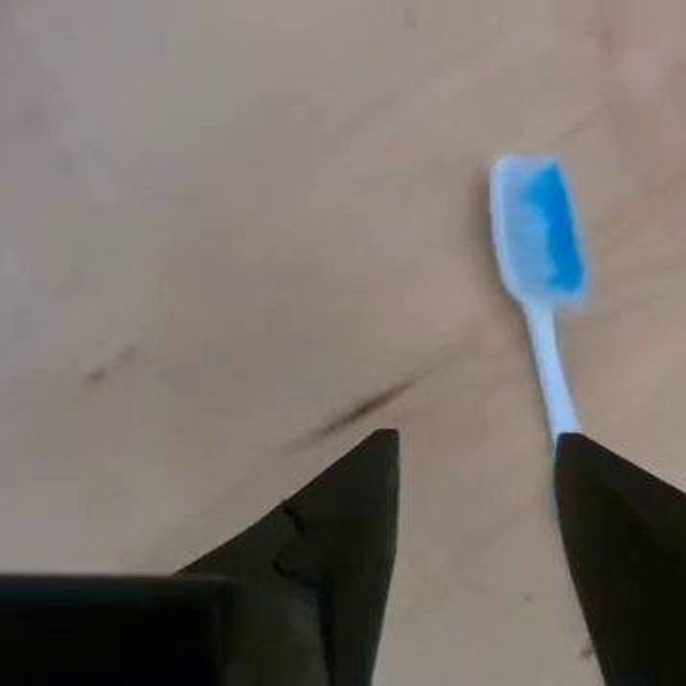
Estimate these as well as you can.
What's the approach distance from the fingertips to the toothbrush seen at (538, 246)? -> 0.040 m
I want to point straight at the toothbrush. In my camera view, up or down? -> Up
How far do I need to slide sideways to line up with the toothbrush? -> 0.016 m to the right
